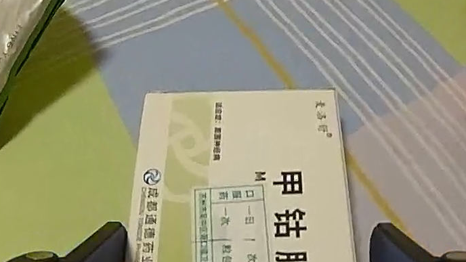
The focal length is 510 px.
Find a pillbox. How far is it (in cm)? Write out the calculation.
Position in the image: (240, 239)
Endpoints: (127, 240), (353, 234)
Apparent size = √((353 − 127)² + (240 − 234)²) = 226 px
Real size ≈ 6.5 cm
Distance = focal length × real size ÷ apparent size = 510 × 6.5 ÷ 226 = 14.7 cm
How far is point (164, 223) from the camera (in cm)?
14.3
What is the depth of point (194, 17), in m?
0.247
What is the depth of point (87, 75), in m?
0.228
